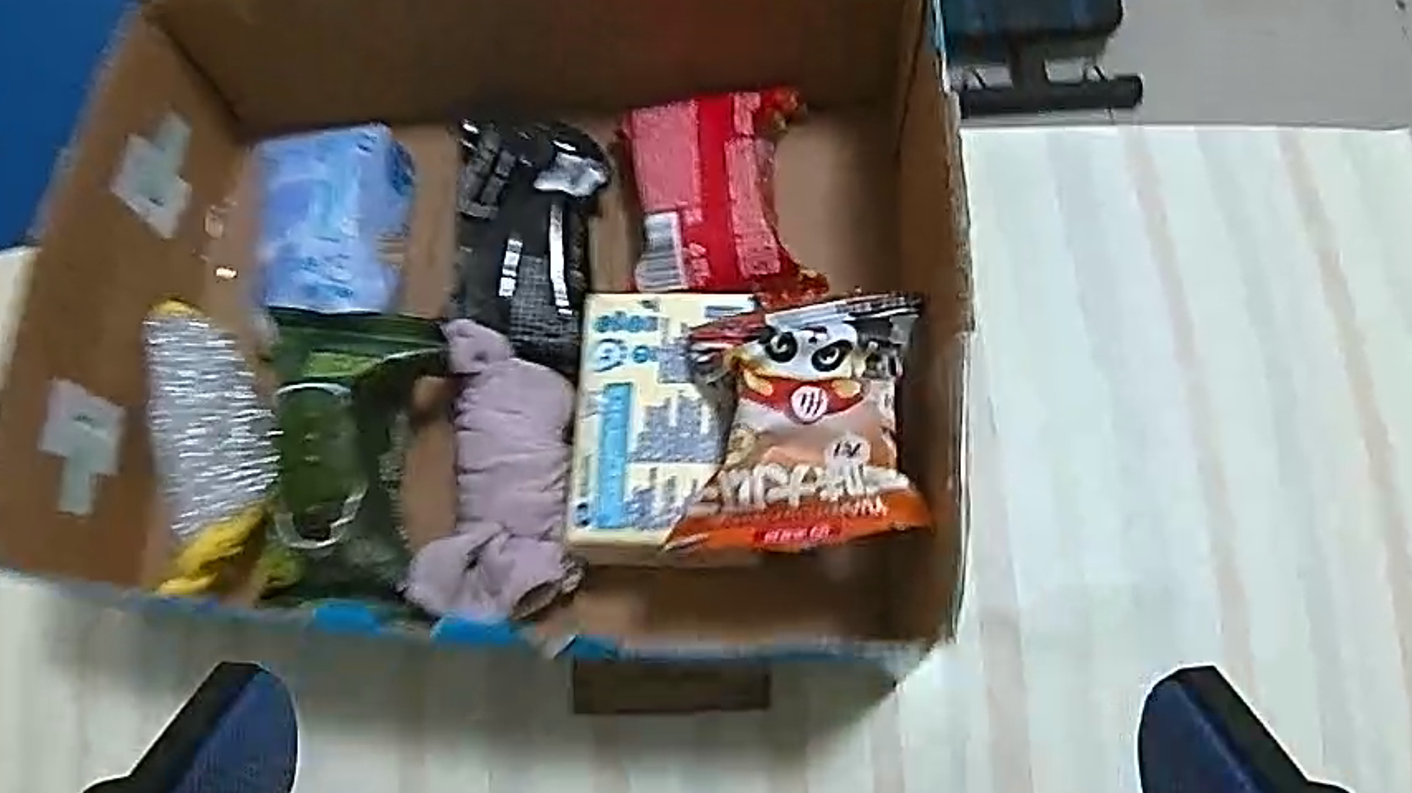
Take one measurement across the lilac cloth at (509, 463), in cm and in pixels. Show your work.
Physical size ≈ 9.2 cm
Edges: (485, 622), (526, 361)
Size in pixels = √((526 − 485)² + (622 − 361)²) = 264 px
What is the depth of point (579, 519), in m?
0.32
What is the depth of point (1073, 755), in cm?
33.3
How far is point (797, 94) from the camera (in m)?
0.42
